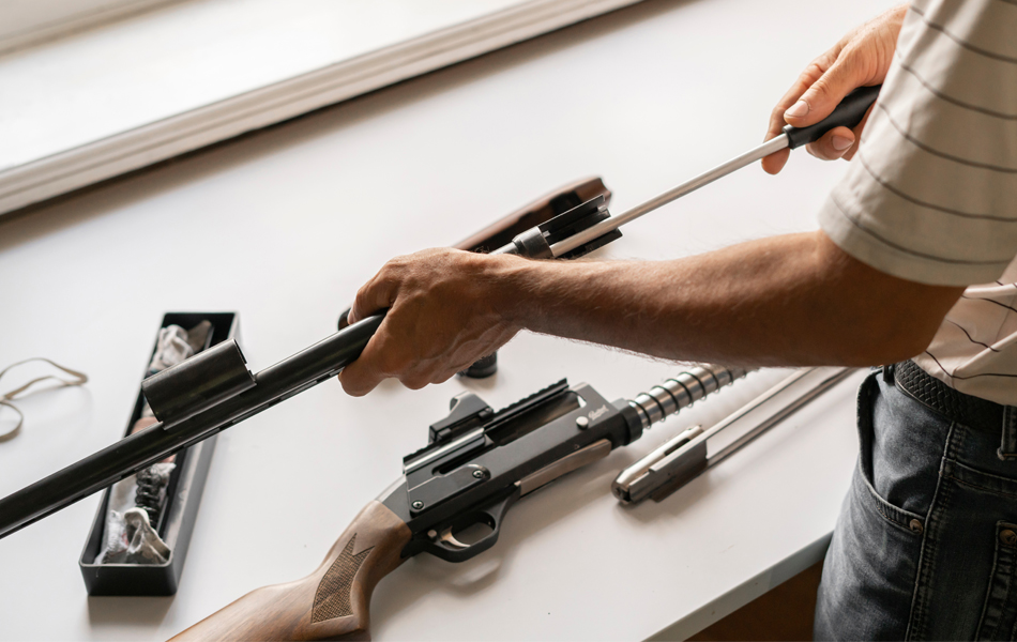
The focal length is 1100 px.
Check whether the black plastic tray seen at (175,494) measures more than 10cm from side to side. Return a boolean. false
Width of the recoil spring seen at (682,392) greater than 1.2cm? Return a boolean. true
